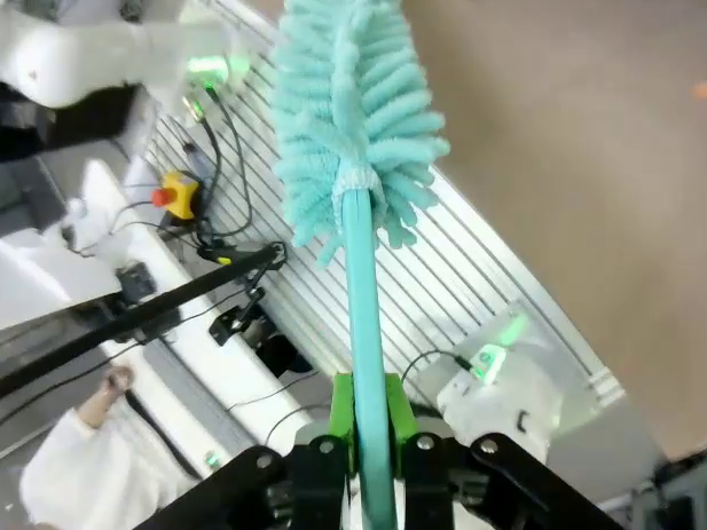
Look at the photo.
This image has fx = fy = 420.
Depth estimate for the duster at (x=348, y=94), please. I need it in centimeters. Its depth is about 13.9 cm.
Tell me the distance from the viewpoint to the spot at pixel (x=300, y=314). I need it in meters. 0.779 m from the camera.
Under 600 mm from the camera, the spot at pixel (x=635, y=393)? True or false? True
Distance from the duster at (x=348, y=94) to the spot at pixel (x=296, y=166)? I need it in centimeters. Just about 3.2 cm.
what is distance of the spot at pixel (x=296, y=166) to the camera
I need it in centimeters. I'd estimate 14.6 cm.
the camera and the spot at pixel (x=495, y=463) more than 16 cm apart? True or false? False
